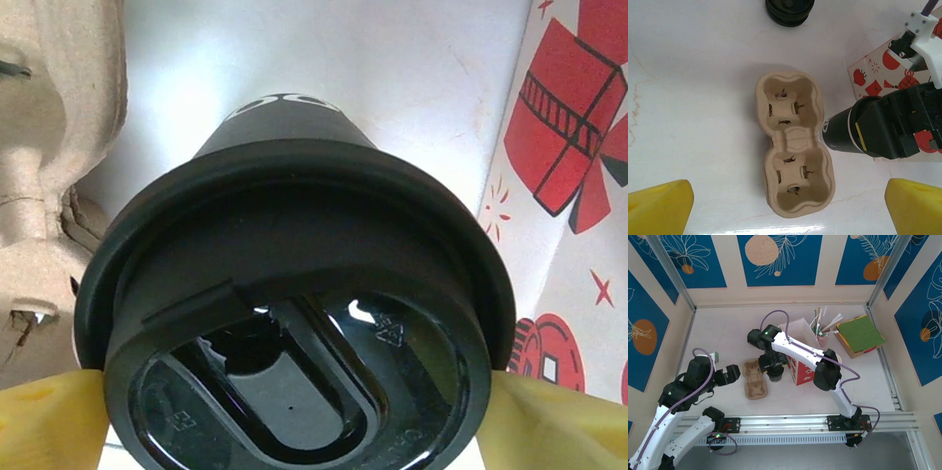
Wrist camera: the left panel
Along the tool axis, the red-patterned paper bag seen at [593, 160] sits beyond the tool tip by 5 centimetres.
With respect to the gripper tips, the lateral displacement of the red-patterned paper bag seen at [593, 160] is 8 centimetres to the right.
